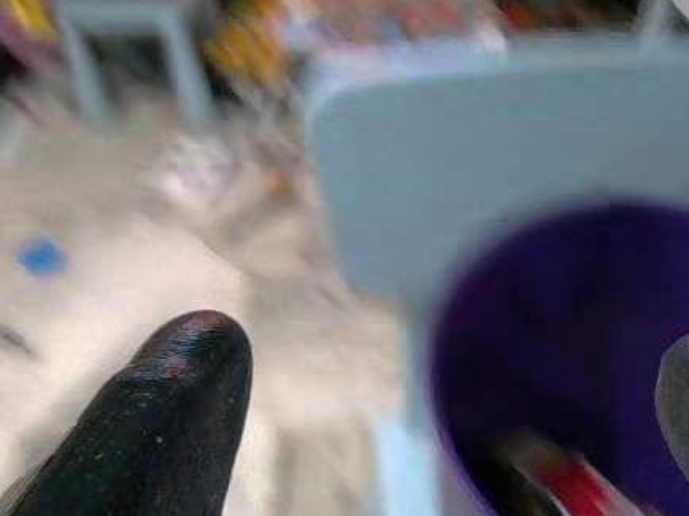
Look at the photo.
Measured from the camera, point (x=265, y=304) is 1.15 metres away.
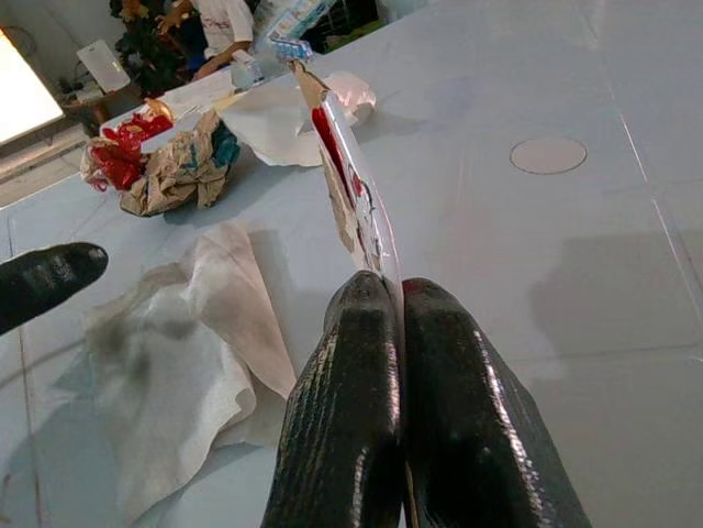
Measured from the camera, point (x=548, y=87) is 0.38 metres away.
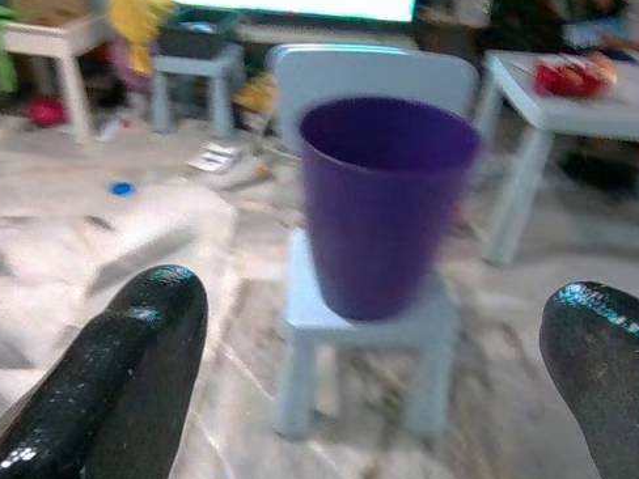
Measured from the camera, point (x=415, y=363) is 1.17 metres away.
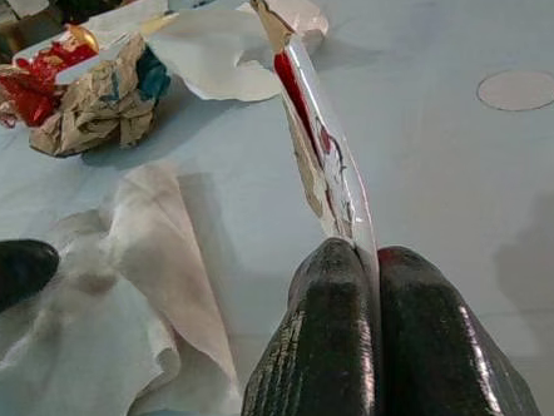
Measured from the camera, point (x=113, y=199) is 0.32 metres away.
